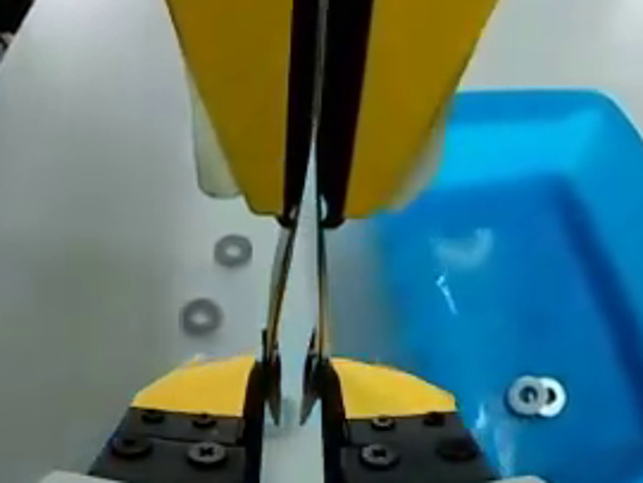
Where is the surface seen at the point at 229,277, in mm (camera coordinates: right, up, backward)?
(-36, -15, -200)

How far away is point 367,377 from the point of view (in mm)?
102

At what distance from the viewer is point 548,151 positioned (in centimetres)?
22.1

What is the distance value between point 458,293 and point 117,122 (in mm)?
188

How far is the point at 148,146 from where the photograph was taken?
9.29 inches

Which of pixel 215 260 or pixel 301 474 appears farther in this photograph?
pixel 215 260

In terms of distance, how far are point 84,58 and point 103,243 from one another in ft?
0.475

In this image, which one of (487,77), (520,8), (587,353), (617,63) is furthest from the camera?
(520,8)

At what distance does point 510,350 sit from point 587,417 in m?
0.043

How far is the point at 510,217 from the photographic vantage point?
0.727 feet

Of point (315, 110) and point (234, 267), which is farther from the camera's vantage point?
point (234, 267)

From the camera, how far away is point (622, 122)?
19.4 cm

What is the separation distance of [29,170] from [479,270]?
21.8 cm

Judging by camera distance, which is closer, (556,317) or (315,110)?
(315,110)

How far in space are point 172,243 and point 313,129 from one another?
0.160 m

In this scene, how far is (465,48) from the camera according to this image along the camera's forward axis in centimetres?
5.3

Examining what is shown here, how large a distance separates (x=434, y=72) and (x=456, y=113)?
15.0cm

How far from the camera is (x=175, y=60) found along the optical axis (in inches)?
10.92

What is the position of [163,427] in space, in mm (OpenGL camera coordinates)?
(-27, -34, -81)

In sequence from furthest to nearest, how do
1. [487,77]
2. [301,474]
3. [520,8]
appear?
[520,8], [487,77], [301,474]

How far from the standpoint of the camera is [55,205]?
8.29 inches

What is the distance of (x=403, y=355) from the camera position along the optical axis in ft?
0.607

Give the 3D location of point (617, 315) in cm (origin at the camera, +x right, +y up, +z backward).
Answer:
(12.9, -3.9, -19.3)
